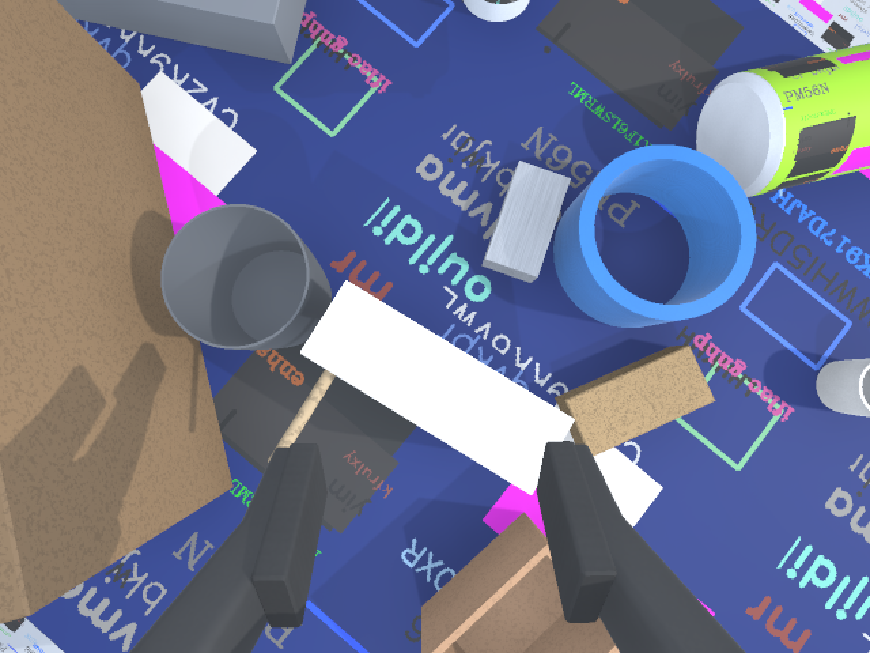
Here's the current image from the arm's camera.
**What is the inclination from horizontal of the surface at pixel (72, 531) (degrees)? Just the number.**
90

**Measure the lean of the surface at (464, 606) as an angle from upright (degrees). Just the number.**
0

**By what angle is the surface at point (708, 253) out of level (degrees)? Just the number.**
90

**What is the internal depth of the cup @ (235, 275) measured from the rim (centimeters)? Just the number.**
6.8

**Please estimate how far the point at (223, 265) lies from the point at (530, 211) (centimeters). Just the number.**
17.3

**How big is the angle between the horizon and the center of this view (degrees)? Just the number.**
85

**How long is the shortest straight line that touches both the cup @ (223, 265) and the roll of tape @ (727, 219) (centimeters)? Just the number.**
13.2

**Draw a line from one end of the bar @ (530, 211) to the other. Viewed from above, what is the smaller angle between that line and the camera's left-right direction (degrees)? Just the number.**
71

